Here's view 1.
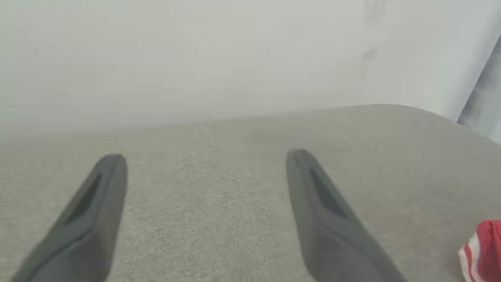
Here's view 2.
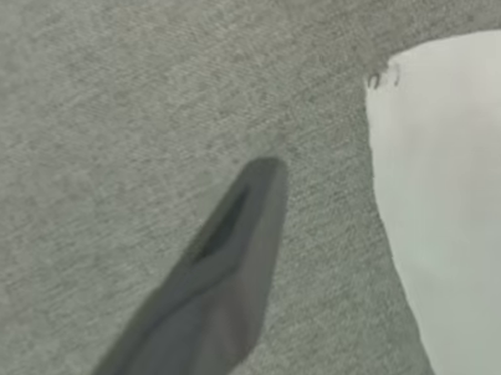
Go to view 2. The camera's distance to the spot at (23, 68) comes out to 178 mm.
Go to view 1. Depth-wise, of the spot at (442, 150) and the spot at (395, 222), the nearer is the spot at (395, 222).
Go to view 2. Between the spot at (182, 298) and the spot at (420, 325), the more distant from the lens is the spot at (420, 325).
